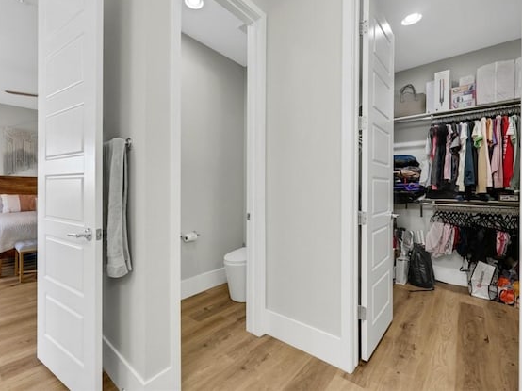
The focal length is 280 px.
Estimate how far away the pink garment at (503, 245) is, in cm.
264.6
